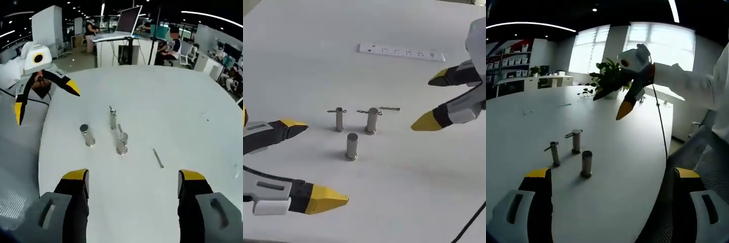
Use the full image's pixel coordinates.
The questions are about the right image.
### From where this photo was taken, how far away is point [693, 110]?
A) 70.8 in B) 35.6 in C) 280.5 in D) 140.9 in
A) 70.8 in

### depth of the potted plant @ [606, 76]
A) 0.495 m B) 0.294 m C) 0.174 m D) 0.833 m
D) 0.833 m

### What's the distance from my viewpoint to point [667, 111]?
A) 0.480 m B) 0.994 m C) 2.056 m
B) 0.994 m

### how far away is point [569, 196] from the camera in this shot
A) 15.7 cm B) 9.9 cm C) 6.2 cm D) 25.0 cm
A) 15.7 cm

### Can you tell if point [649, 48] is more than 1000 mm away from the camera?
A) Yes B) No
A) Yes

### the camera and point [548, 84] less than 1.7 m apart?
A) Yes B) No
B) No

